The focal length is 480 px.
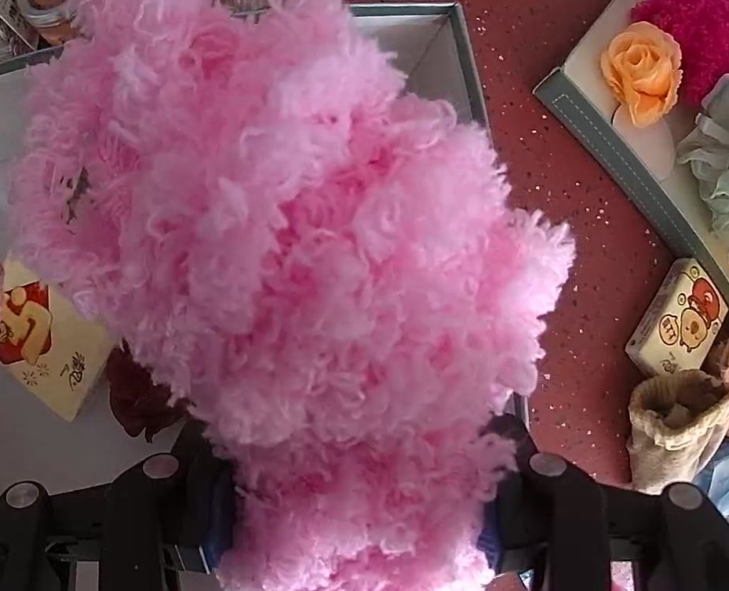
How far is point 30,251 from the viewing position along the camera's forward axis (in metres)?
0.078

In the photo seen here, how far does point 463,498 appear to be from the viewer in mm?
82

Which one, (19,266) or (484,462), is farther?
(19,266)

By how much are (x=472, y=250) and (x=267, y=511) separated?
0.060m

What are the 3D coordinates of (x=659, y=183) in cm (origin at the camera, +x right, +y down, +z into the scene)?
(16.4, -5.8, 22.7)

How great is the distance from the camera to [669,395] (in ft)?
0.765

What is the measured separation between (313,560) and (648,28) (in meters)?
0.314

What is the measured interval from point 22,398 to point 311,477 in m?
0.217

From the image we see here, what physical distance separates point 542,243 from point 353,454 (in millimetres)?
52

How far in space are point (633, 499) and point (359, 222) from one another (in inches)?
2.84

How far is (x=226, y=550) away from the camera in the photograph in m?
0.076

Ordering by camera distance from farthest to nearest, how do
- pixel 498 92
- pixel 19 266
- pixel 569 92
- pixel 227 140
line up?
pixel 498 92, pixel 569 92, pixel 19 266, pixel 227 140

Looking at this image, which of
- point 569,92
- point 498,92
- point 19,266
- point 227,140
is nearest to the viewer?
point 227,140

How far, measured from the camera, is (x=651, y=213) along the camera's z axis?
0.254 meters

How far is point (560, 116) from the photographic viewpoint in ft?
0.819

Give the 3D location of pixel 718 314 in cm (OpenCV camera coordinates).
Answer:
(22.8, 1.8, 25.1)

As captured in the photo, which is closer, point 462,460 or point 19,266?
point 462,460

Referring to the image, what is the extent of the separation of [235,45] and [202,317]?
0.157 ft

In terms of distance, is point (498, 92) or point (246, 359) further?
point (498, 92)

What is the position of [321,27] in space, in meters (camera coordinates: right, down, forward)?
(-0.007, -0.047, 0.075)

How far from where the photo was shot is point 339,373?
77mm

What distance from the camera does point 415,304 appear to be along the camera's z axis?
78mm

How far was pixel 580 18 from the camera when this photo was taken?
10.23 inches
